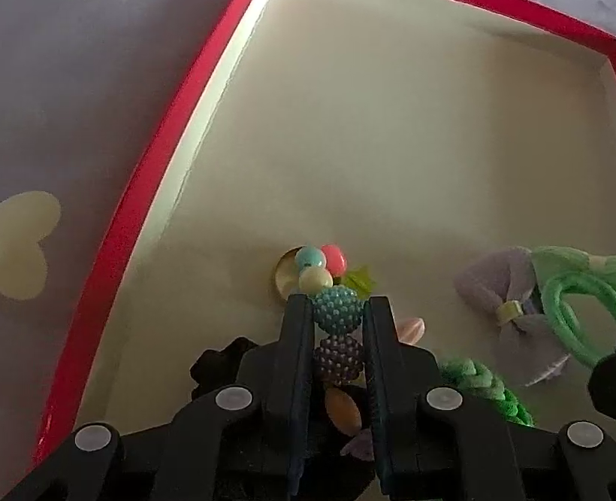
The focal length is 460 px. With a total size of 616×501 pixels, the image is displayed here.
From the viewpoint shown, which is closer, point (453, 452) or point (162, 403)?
point (453, 452)

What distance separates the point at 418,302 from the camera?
0.513 ft

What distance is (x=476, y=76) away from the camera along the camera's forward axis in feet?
0.682

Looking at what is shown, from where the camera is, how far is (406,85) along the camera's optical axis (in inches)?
7.87

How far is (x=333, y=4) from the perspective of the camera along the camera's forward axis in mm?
217

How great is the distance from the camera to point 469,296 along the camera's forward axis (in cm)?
15.7

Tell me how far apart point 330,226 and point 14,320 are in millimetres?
114

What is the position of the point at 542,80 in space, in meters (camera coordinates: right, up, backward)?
(0.126, 0.089, -0.213)

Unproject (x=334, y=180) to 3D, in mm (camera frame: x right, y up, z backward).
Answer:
(10, 27, -174)

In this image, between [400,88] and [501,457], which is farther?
[400,88]

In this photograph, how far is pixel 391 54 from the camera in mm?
207

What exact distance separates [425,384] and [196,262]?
9.2cm

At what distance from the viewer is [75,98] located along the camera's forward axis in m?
0.161

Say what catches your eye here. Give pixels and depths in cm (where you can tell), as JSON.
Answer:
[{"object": "colourful beaded bracelet", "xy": [335, 309]}, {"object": "lilac bow", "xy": [499, 300], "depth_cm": 14.9}]

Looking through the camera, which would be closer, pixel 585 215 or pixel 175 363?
pixel 175 363

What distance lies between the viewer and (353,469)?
0.116 meters

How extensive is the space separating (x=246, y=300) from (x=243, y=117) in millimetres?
77

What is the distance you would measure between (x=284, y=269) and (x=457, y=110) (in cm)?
11.3
